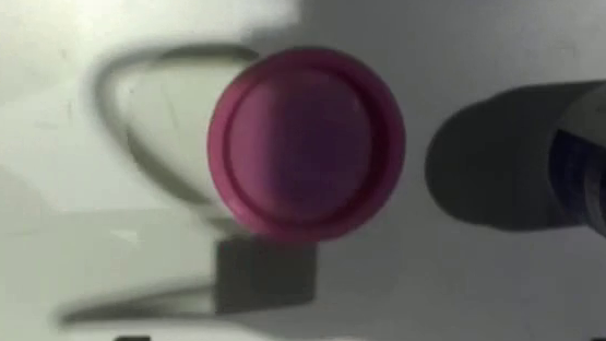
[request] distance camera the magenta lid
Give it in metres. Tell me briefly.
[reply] Approximately 0.208 metres.
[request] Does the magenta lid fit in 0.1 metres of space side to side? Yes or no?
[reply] Yes.
